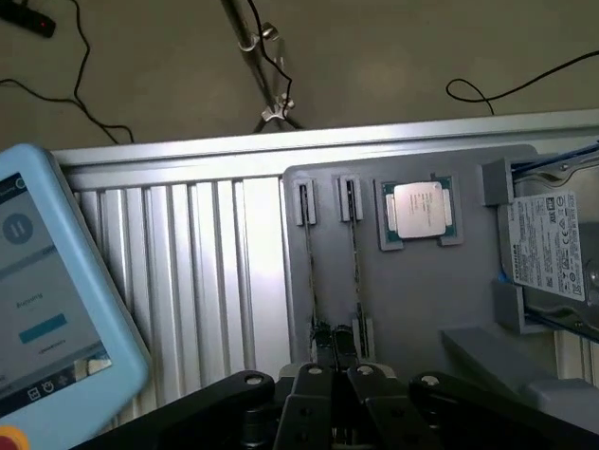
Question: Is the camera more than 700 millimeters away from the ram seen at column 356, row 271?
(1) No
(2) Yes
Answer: 1

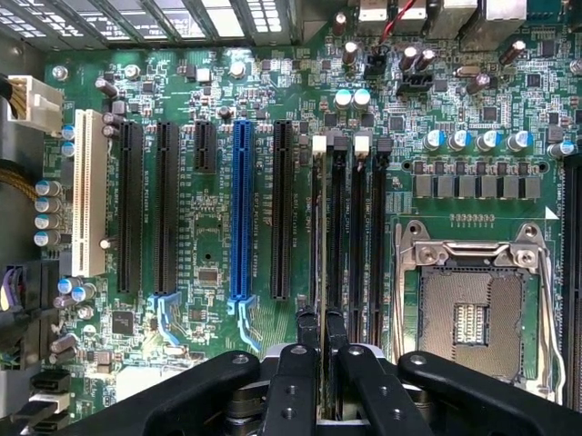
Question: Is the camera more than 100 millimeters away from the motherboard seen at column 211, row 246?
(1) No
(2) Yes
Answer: 2

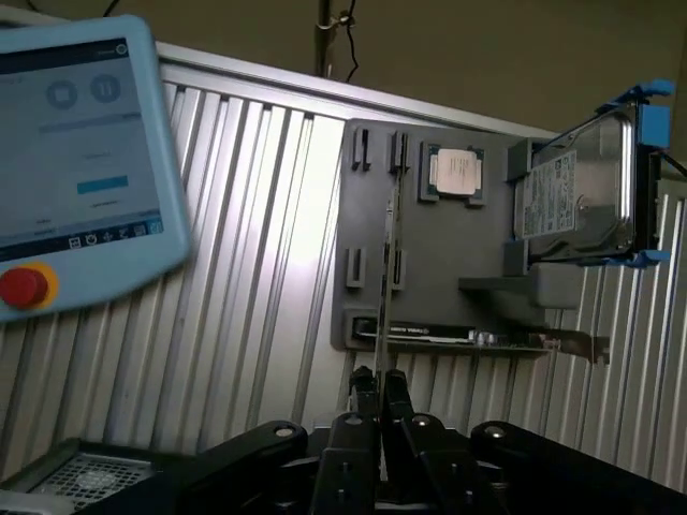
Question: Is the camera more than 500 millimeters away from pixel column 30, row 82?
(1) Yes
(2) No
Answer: 2

